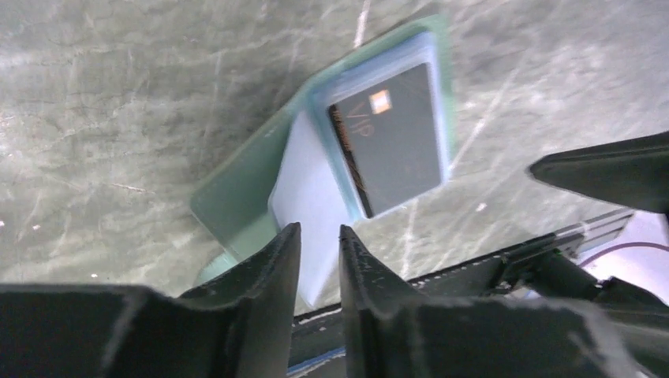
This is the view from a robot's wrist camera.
What's the depth to the dark credit card at [398, 138], in inches? Roughly is fine. -> Depth: 7 inches.
Could you figure out which of the spot at [31, 152] and the spot at [465, 24] is farther away? -> The spot at [465, 24] is deeper.
From the camera's point of view, is the pale light blue credit card at [312, 201] or the spot at [131, 65] farther away? -> My answer is the pale light blue credit card at [312, 201].
Quick one: depth of the spot at [383, 234], in inches? Roughly is fine. -> Approximately 10 inches.
